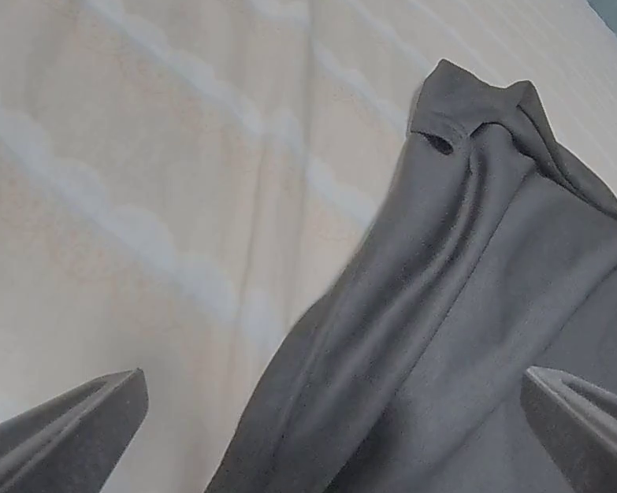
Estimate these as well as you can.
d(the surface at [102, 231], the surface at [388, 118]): 16.6 centimeters
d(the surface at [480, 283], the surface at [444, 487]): 10.4 centimeters
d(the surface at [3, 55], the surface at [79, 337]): 11.4 centimeters
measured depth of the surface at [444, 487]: 16.0 centimeters
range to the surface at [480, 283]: 21.1 centimeters
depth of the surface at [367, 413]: 15.5 centimeters
